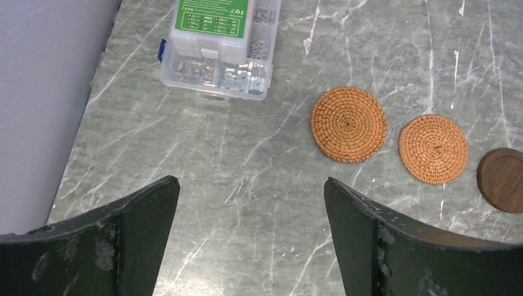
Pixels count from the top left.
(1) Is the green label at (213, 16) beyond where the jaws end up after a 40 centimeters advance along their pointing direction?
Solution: No.
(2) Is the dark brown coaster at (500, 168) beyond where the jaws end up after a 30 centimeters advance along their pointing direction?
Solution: No.
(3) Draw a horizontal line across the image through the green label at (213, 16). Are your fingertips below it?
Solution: Yes.
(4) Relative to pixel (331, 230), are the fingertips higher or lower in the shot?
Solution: Higher.
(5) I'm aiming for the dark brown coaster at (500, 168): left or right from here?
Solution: Right.
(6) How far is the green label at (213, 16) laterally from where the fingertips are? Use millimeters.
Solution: 49 millimeters left.
